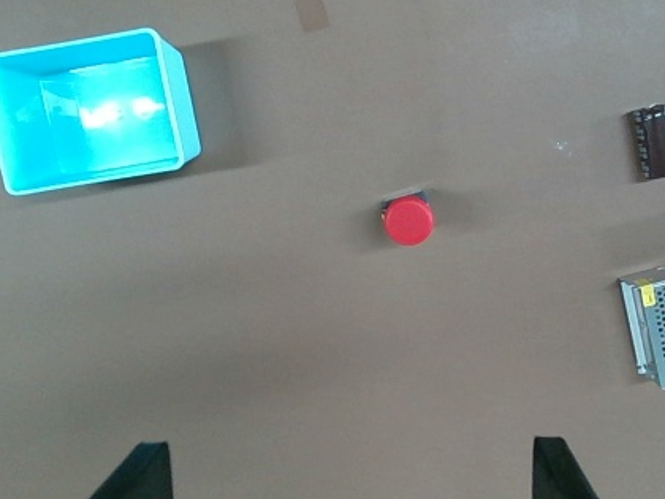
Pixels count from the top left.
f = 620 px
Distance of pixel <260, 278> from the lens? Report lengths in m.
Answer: 0.578m
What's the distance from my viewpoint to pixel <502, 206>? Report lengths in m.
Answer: 0.542m
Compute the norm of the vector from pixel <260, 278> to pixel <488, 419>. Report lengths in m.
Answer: 0.255m
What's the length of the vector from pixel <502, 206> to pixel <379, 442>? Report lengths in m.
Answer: 0.256m
